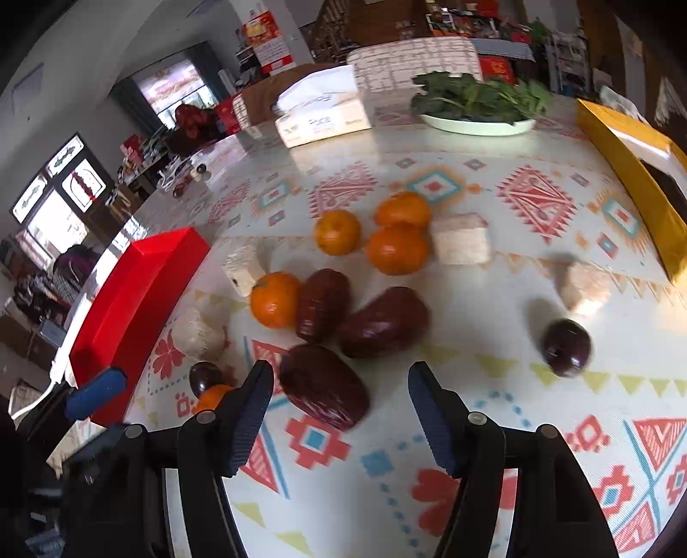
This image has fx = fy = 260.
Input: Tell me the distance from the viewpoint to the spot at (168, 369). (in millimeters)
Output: 188 mm.
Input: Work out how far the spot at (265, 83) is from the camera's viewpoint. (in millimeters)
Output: 705 mm.
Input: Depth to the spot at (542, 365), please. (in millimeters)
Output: 100 mm.
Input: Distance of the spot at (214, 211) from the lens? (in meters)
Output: 0.336 m.
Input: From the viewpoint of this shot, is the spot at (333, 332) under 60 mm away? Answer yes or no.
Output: No.
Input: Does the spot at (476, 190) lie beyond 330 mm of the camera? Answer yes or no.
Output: No.
